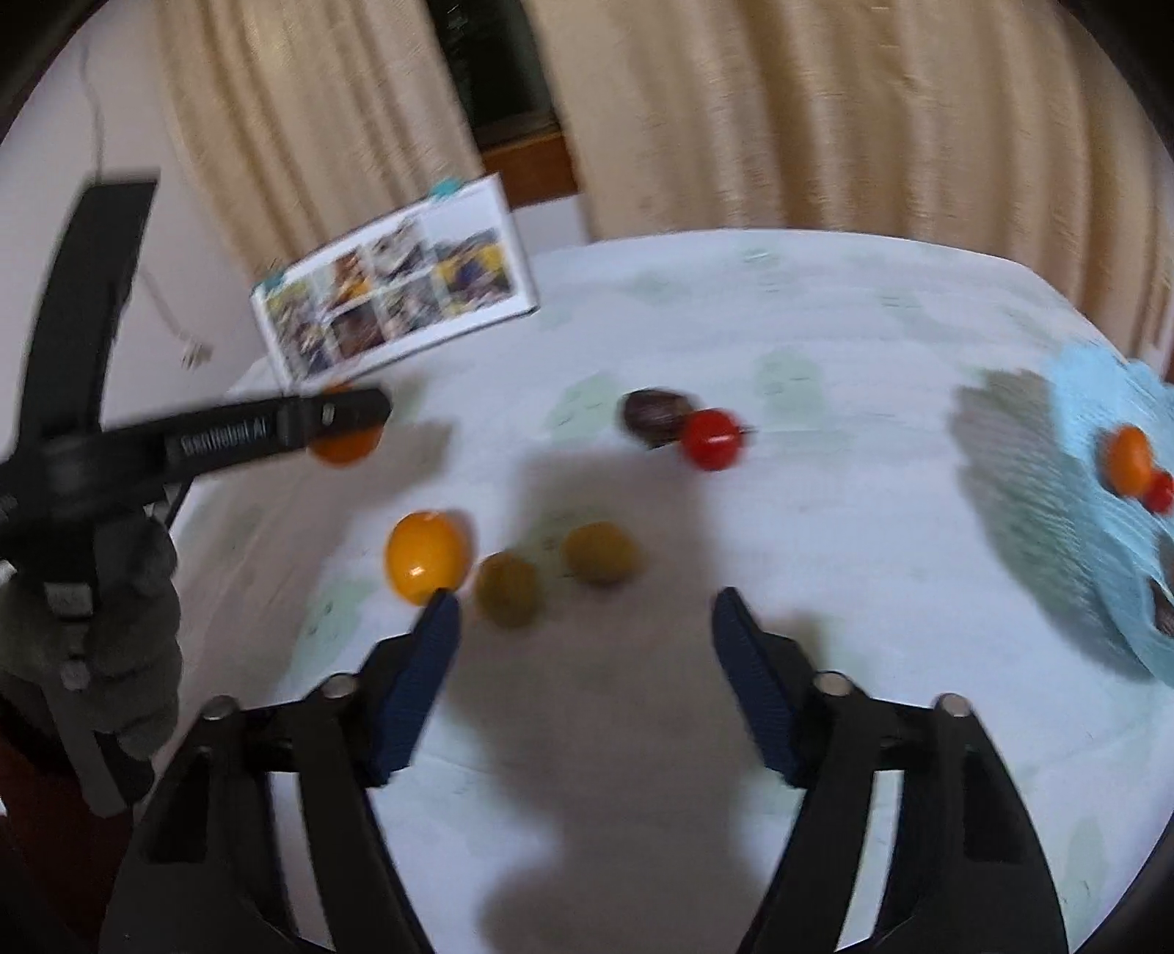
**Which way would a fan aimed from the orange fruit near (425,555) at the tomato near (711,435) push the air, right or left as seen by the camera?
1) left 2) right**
2

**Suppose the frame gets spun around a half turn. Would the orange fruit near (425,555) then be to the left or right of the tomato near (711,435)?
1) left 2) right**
2

